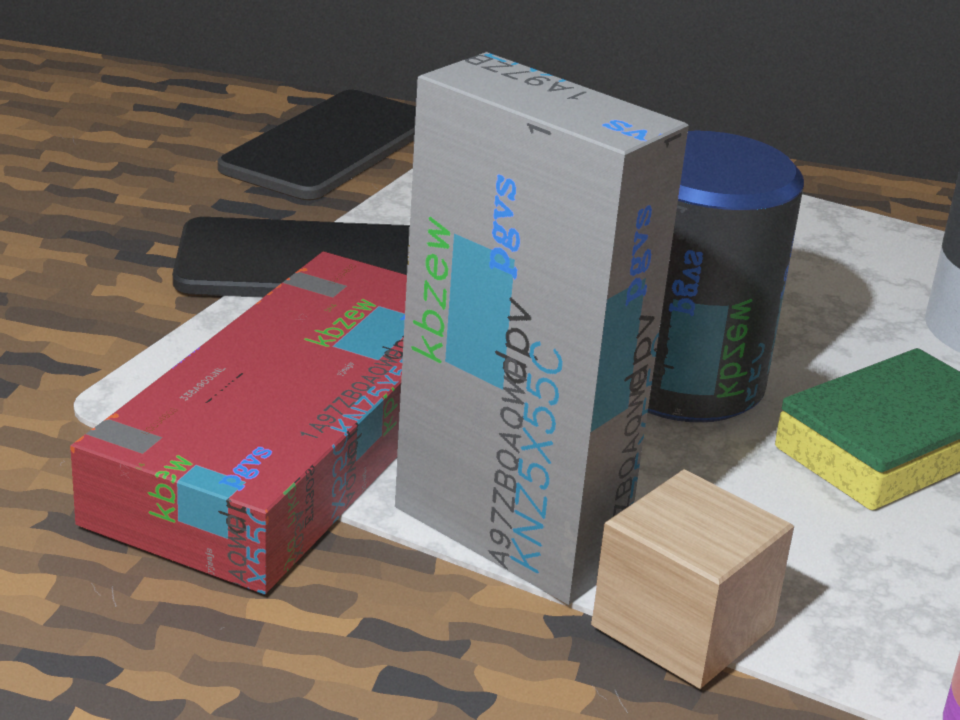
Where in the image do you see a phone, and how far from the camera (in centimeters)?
(323,145), 94.4 centimeters

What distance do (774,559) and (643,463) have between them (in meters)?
0.123

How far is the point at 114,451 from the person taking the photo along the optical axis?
1.999 ft

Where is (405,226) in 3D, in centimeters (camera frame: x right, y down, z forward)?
(-3.9, -6.9, 85.5)

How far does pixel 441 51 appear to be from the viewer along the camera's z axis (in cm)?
125.0

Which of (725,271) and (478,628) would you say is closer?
(478,628)

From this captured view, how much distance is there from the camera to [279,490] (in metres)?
0.595

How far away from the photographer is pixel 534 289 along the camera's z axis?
564 mm

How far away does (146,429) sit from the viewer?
623 millimetres

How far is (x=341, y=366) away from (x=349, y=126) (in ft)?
1.080

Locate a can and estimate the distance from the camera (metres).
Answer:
(724, 277), 0.685 metres

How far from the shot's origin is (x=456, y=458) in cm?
62.0

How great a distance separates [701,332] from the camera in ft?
2.291

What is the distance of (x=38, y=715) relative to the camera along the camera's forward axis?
0.545 m

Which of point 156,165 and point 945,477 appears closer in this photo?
point 945,477

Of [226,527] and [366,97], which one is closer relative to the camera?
[226,527]

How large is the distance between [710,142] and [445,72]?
7.32 inches

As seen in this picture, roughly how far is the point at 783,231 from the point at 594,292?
0.169m

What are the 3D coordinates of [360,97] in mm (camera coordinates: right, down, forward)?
(-73, -160, 1011)
